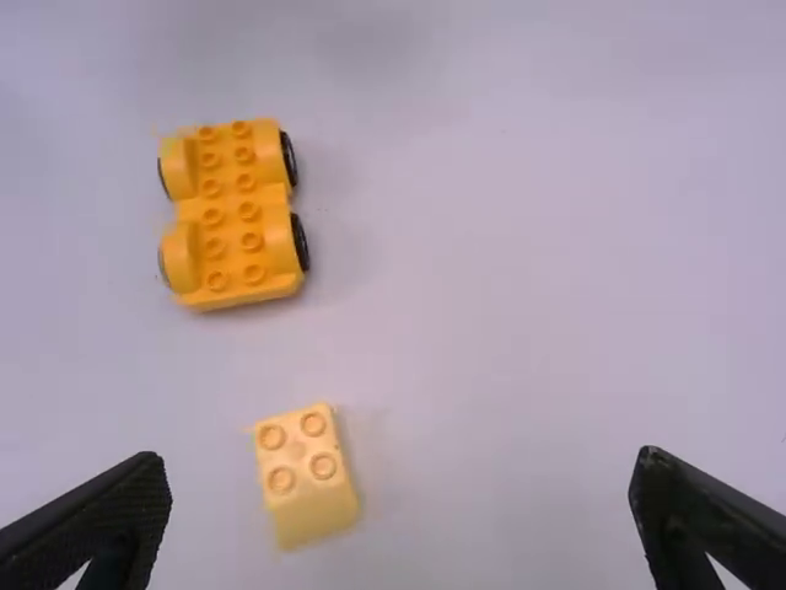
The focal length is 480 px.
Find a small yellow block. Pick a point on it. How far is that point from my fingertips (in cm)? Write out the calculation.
Where the fingertips would meet: at (397, 477), depth ~ 9.5 cm
Small yellow block: at (312, 503), depth ~ 17.1 cm
Forward = object depth - fingertip depth = 17.1 - 9.5 = 7.6 cm
Right of the fingertips ~ -3.0 cm
Down from the fingertips ~ 3.7 cm
Total distance = sqrt(forward**2 + right**2 + down**2) = sqrt(7.6**2 + (-3.0)**2 + 3.7**2) = 9.0 cm
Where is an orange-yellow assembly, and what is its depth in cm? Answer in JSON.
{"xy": [233, 248], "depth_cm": 21.2}
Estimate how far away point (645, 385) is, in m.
0.209
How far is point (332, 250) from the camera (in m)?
0.236
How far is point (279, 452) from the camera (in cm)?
17.4
